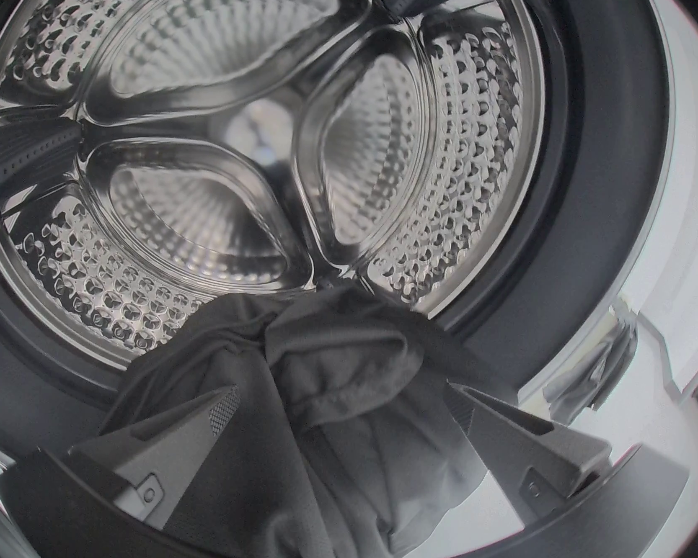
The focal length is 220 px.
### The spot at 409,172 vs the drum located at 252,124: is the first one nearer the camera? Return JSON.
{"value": false}

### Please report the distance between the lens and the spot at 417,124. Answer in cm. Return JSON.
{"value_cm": 26.7}

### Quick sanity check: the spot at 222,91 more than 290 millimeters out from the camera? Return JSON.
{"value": false}

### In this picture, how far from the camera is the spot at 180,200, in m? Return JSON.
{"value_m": 0.225}

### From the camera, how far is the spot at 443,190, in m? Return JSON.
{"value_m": 0.272}

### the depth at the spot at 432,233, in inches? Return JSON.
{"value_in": 11.1}

